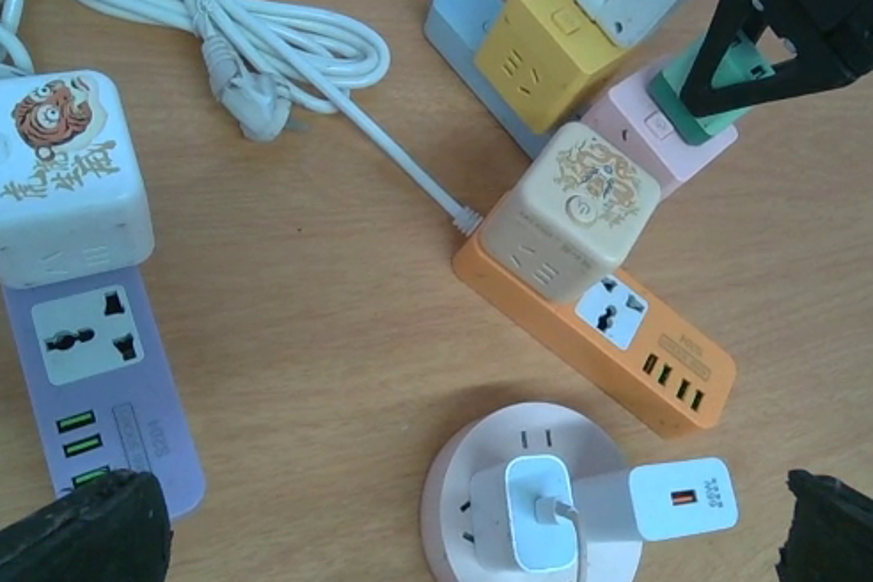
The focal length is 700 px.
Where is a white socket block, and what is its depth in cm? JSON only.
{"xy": [43, 183], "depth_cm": 22.6}
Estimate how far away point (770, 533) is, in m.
0.378
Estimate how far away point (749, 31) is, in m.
0.288
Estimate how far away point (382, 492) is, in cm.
31.5
